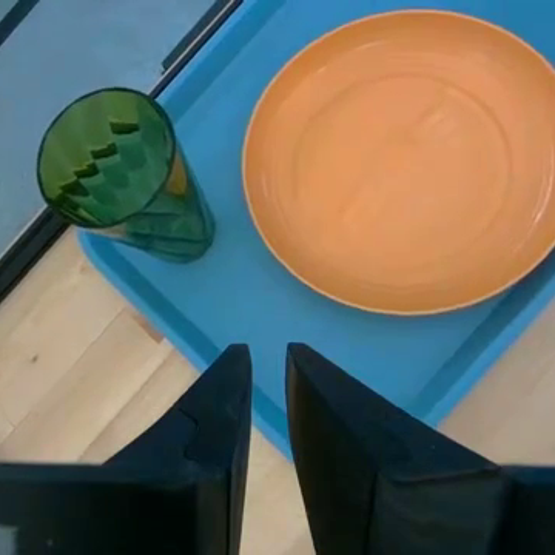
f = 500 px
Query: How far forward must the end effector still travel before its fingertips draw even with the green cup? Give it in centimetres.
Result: Approximately 26.4 cm.
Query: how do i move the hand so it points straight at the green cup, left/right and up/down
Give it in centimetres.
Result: Left by 8.4 cm; up by 0.6 cm.
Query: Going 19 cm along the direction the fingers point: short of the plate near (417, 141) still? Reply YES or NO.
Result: YES.
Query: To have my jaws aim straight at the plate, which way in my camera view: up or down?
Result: Up.
